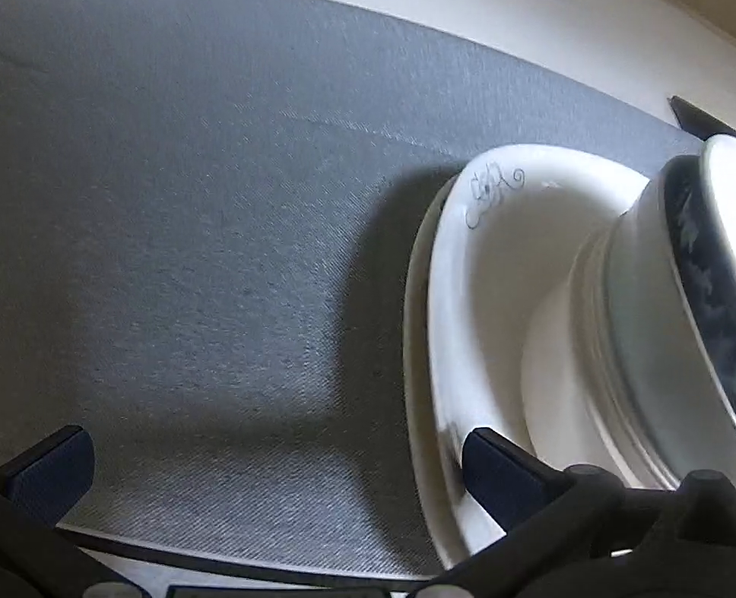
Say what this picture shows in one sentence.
A stack of pale dishes sits on a grey fabric-like surface, with the dark fingers of a gripper at the bottom of the view.
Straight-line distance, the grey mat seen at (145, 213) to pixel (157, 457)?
Looks like 9.6cm.
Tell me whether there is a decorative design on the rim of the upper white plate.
Yes, there is a swirling design on its rim.
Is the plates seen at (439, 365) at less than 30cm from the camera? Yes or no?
yes
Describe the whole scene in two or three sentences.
Pale dishes are stacked on the right side of a grey, woven-looking surface, and the piece at the far right has a dark patterned band. The left side of the surface is mostly empty apart from soft shadows. Two dark gripper fingers reach in along the bottom edge.
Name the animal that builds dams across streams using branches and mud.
The beaver builds dams from branches and mud.
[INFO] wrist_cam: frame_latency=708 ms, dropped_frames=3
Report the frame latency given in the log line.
708 ms
